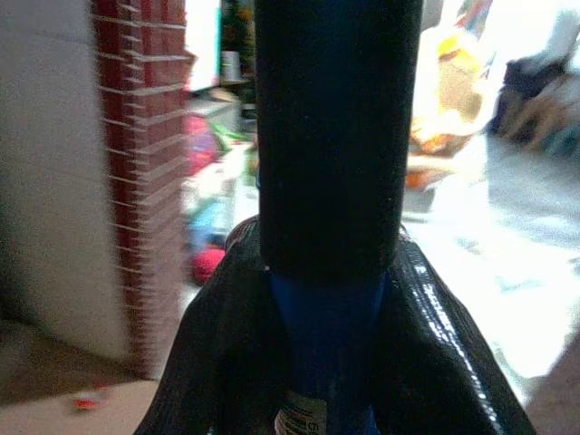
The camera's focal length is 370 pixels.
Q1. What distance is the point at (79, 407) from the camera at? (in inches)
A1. About 32.0 inches

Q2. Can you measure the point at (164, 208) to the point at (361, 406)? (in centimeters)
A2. About 74.3 centimeters

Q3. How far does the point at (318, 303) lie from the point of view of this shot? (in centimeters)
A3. About 6.0 centimeters

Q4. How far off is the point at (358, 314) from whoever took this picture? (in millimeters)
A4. About 62 millimeters

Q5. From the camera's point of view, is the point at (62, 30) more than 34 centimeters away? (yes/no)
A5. Yes

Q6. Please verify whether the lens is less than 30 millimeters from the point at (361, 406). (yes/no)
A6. No

